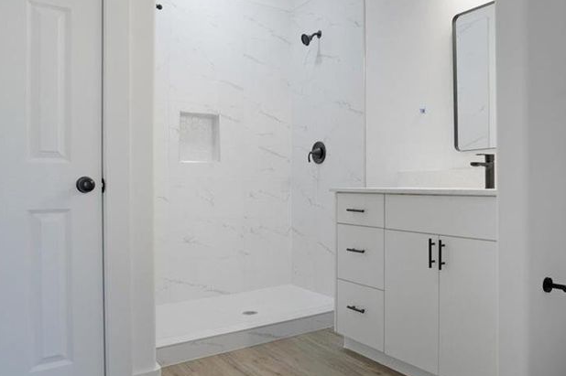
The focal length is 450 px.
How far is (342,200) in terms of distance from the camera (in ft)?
8.03

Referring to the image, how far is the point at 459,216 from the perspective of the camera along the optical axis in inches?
69.8

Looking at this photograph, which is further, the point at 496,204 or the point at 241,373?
the point at 241,373

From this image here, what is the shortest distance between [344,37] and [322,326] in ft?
6.60

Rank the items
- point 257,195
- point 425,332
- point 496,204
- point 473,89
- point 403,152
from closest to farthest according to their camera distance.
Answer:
point 496,204
point 425,332
point 473,89
point 403,152
point 257,195

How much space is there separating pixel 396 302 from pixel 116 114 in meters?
1.47

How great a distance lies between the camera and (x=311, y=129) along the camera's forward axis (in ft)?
11.9

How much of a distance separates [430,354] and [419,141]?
4.17 ft

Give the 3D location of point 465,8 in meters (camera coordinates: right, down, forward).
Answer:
(0.98, -0.96, 2.36)

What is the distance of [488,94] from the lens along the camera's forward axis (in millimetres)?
2240

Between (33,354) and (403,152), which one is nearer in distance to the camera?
(33,354)

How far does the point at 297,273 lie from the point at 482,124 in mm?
2048

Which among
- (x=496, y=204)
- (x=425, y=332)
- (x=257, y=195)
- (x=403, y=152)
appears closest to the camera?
(x=496, y=204)

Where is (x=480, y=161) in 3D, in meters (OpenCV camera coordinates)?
(1.05, -0.14, 2.32)

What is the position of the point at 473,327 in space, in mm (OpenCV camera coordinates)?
(745, 549, 1716)

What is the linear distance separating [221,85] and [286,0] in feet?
3.23

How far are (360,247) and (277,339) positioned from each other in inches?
31.5

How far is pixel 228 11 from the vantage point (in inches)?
142

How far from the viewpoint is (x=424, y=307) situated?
193 centimetres

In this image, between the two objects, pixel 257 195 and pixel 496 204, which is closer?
pixel 496 204

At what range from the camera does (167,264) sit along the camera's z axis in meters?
3.36

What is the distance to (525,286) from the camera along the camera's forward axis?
1.38 meters

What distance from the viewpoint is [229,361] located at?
2370mm
